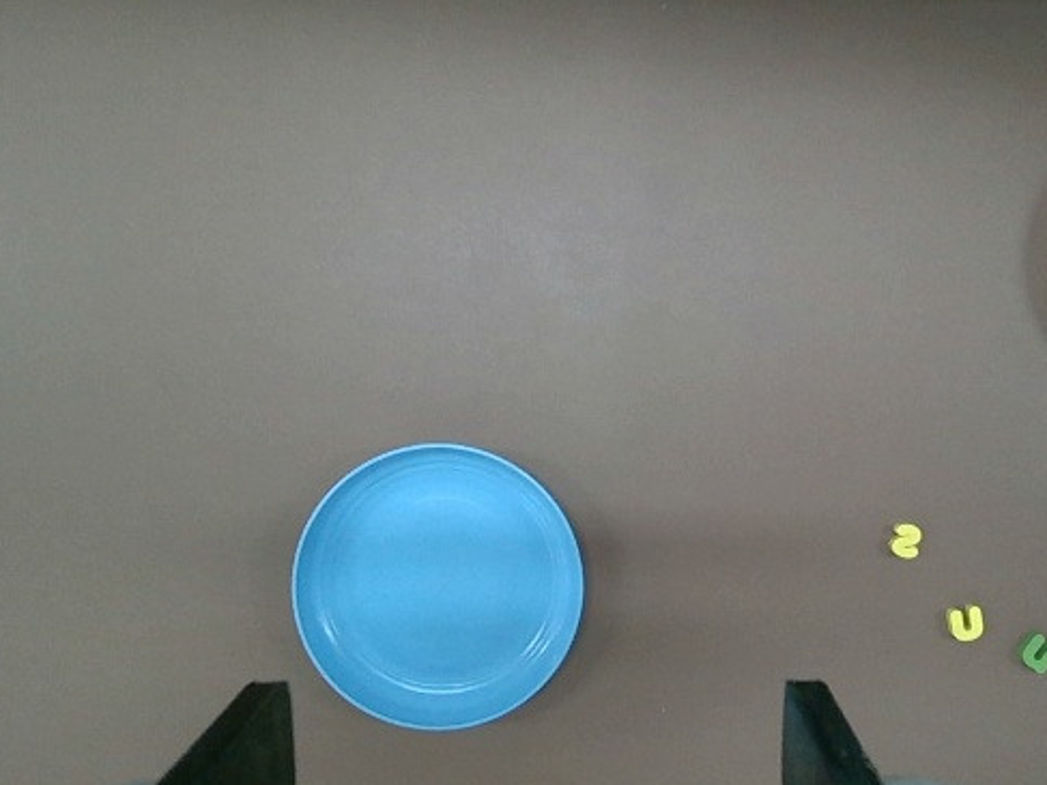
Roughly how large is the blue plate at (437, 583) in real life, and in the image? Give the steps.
Actual size ~ 19.8 cm
Edge pixels: (293, 588), (581, 588)
Size in the image = 581 - 293 = 288 px
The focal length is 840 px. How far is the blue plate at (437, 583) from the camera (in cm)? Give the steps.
Depth = focal length * actual size / size in the image = 840 * 19.8 / 288 = 57.8 cm
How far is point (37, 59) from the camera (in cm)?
57.2
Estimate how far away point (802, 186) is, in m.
0.598
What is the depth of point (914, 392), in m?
0.605
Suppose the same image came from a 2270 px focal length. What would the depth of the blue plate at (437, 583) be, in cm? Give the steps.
Depth = focal length * actual size / size in the image = 2270 * 19.8 / 288 = 156.1 cm
